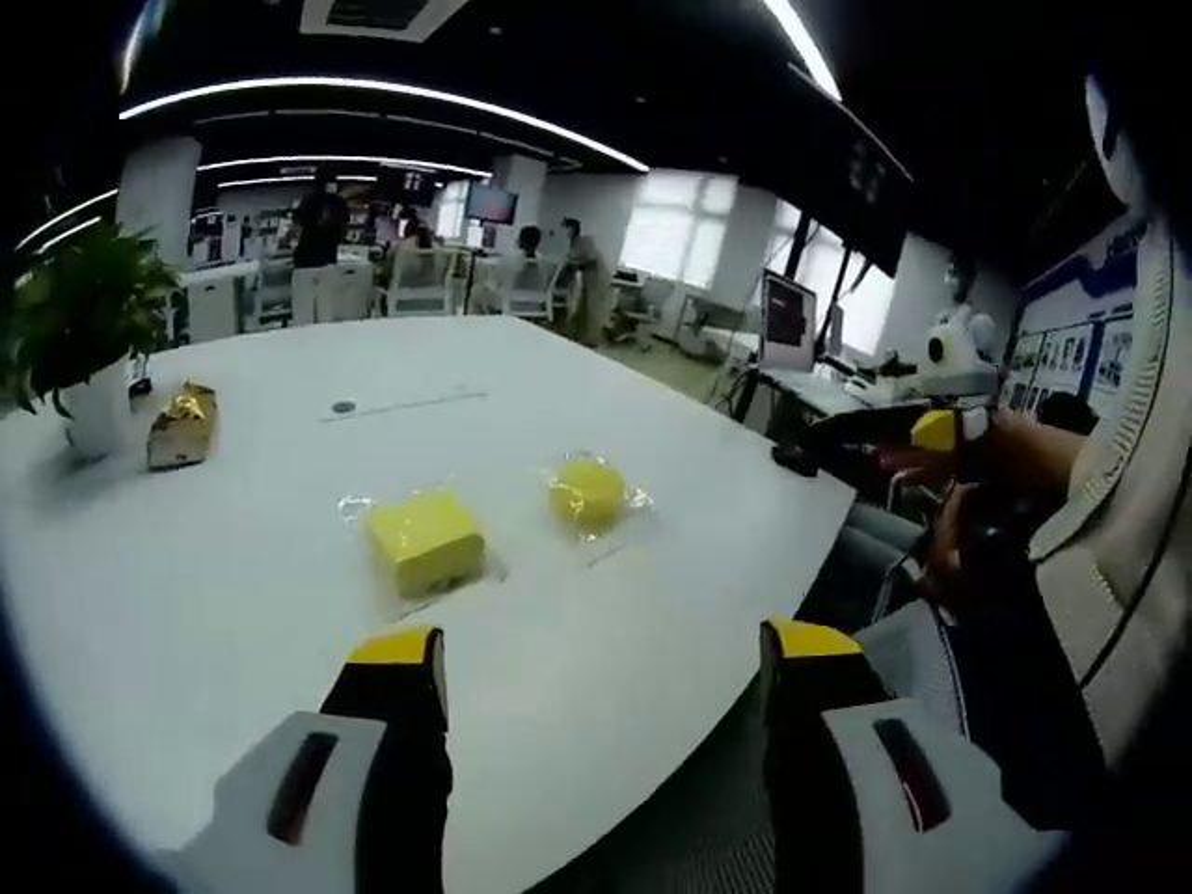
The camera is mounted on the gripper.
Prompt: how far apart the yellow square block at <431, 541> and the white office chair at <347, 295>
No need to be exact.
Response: 3.03 meters

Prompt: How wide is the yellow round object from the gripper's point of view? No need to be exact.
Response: 0.08 meters

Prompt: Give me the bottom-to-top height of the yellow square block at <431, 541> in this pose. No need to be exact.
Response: 0.04 meters

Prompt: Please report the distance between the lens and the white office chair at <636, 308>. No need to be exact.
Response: 4.87 meters

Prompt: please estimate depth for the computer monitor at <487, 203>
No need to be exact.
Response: 3.16 meters

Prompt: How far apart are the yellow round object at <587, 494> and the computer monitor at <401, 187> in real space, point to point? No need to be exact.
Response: 3.56 meters

